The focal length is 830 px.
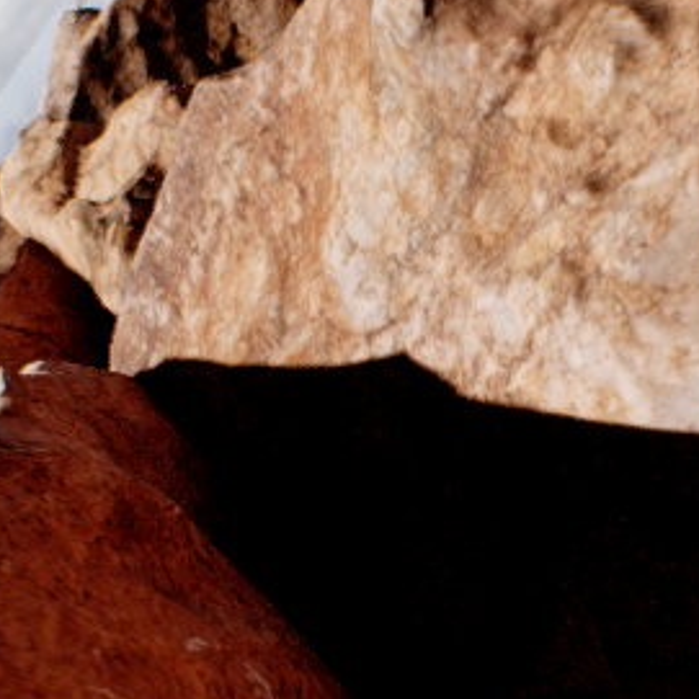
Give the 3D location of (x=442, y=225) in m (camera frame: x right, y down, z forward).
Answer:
(2.00, -2.52, 17.70)

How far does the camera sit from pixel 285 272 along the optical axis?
21524 millimetres

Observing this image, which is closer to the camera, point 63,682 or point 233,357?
point 63,682

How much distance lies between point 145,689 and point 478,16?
1383cm

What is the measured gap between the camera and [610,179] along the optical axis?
1427cm

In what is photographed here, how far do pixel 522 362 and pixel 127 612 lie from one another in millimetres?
7903

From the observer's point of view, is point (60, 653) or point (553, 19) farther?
point (553, 19)

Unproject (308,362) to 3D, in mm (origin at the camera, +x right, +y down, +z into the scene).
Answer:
(-957, 406, 20298)

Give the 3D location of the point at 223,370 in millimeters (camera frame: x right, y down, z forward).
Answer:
(-3335, 662, 22491)

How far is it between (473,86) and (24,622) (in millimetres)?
13208

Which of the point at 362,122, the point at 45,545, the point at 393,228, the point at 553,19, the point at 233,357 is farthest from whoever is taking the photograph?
the point at 233,357

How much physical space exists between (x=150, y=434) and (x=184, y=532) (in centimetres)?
741

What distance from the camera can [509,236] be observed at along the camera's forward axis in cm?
1621

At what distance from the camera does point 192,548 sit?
14.1 meters

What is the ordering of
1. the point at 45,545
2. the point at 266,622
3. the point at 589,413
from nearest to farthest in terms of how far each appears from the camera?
the point at 45,545 → the point at 589,413 → the point at 266,622

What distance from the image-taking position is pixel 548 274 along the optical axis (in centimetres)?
1437

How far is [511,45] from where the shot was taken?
1632 centimetres

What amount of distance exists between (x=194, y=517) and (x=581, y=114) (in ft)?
39.4

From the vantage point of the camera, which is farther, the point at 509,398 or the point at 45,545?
the point at 509,398

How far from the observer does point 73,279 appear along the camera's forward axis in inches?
1527

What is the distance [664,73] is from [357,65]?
842cm

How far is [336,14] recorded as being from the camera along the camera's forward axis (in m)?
21.1

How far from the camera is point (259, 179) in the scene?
2253cm
